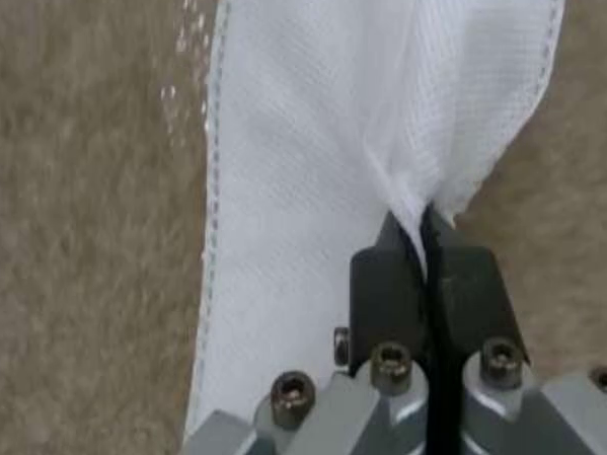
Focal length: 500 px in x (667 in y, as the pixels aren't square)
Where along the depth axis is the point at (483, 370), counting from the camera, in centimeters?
approx. 8.7 centimeters
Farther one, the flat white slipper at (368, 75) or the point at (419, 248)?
the flat white slipper at (368, 75)
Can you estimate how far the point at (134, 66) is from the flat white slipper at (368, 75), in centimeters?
approx. 10.3 centimeters
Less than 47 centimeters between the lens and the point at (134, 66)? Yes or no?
yes
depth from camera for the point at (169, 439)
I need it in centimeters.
approx. 16.0 centimeters
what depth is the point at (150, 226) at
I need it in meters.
approx. 0.184 meters
